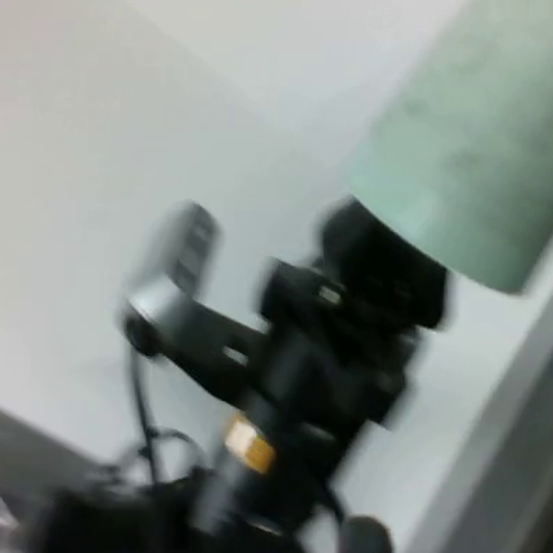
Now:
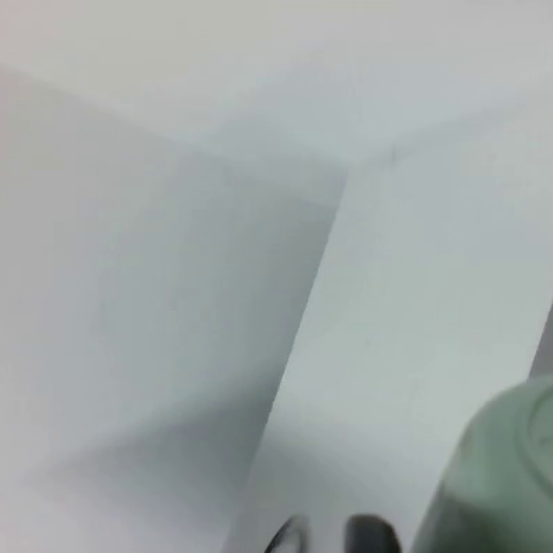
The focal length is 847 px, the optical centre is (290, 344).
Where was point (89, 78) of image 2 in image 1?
[215, 19]
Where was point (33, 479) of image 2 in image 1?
[76, 346]
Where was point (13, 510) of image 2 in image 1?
[53, 368]
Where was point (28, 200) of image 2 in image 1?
[137, 110]
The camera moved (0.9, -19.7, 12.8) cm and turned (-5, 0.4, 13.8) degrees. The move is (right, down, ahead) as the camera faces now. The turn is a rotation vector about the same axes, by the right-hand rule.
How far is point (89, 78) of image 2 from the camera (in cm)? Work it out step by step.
Match in image 1: (215, 19)
Lens distortion: small
Without the rotation = (215, 19) rotated by (5, -0.4, -13.8) degrees = (119, -39)
Parallax in y = -39 - 78 = -117 px
Pixels from centre = -39 - 344 = -383 px
Depth = (focal length · move down - pixels from centre · move ahead) / parallax = (847 · (-19.7) - (-383) · 12.8) / (-117) = (-16685.9 - (-4902.4)) / (-117) = -11783.5 / (-117) = 100.7 cm
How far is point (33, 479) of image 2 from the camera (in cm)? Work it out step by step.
Match in image 1: (76, 346)
Lens distortion: small
Without the rotation = (76, 346) rotated by (5, -0.4, -13.8) degrees = (67, 325)
Parallax in y = 325 - 479 = -154 px
Pixels from centre = 325 - 344 = -19 px
Depth = (focal length · move down - pixels from centre · move ahead) / parallax = (847 · (-19.7) - (-19) · 12.8) / (-154) = (-16685.9 - (-243.2)) / (-154) = -16442.7 / (-154) = 106.8 cm
